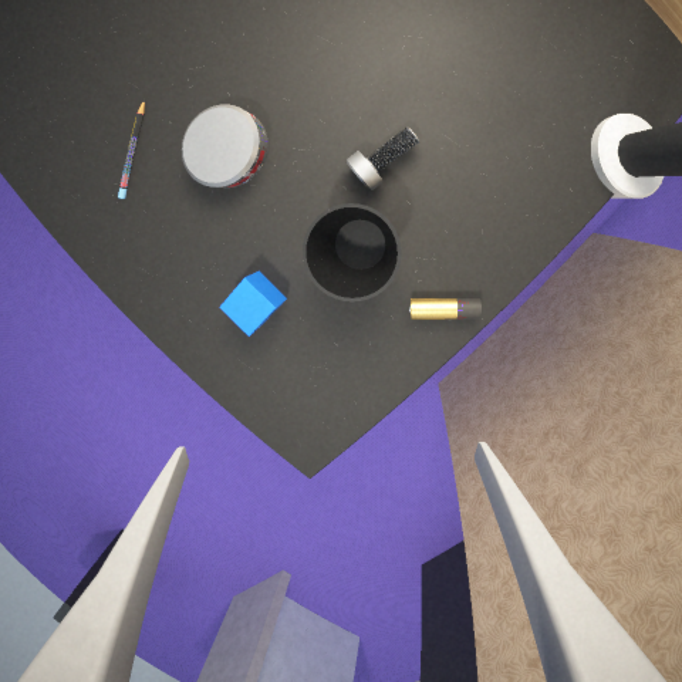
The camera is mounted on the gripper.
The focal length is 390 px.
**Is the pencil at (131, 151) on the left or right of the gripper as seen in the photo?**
Left

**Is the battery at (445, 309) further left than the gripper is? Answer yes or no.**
No

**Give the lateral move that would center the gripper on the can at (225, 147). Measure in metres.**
Left 0.098 m

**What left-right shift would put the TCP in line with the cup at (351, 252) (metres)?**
Right 0.023 m

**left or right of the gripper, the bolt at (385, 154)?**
Right

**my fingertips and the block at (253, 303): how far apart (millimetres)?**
Around 281 mm

